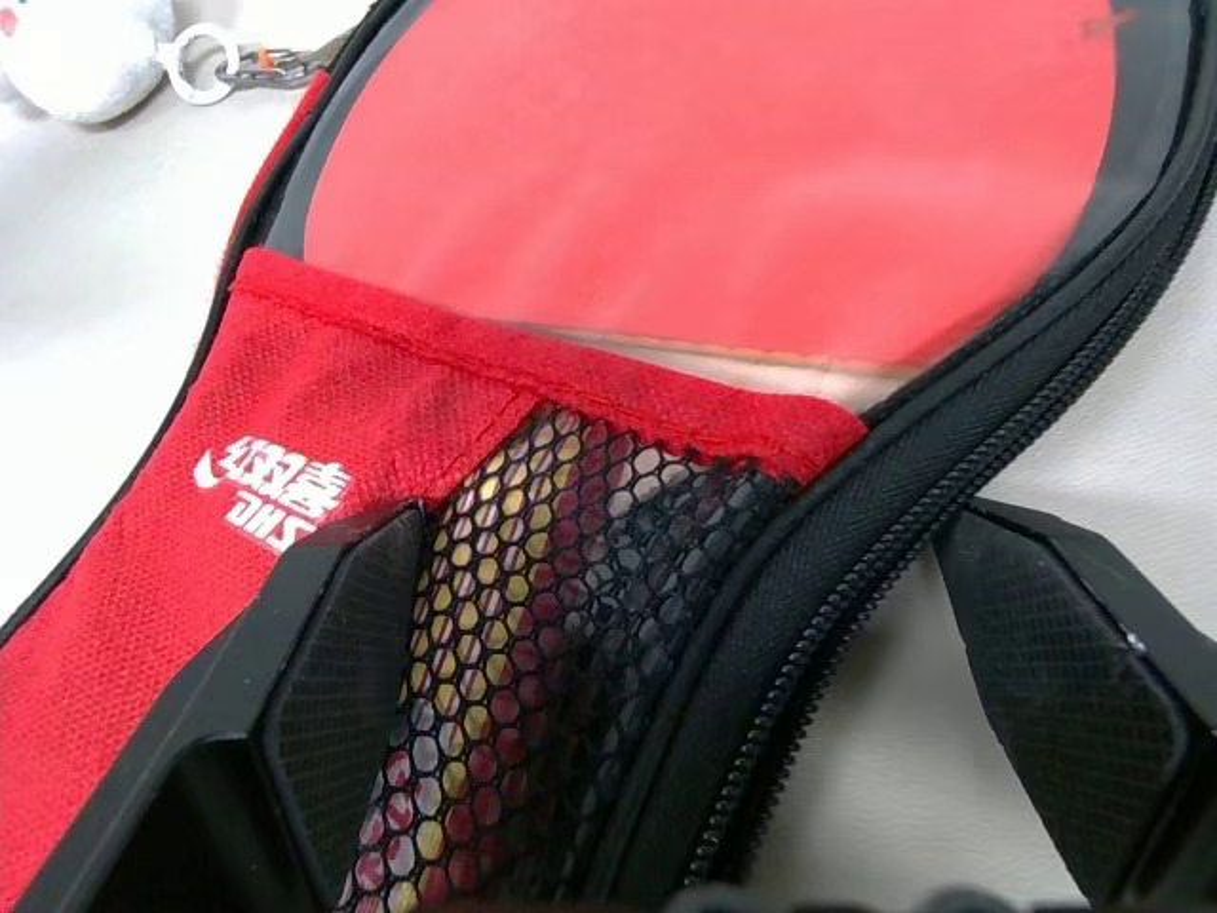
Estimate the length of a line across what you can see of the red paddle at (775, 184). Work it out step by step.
Actual size ≈ 13.4 cm
Opposite edges: (318, 184), (1092, 184)
Apparent size = 1092 − 318 = 774 px
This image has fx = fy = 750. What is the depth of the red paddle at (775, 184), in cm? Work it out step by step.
Depth = focal length × actual size / apparent size = 750 × 13.4 / 774 = 13.0 cm
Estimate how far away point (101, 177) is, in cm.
20.9
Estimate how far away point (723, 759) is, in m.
0.08
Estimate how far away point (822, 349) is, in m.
0.11
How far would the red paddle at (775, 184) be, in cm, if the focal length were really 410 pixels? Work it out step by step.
Depth = focal length × actual size / apparent size = 410 × 13.4 / 774 = 7.1 cm
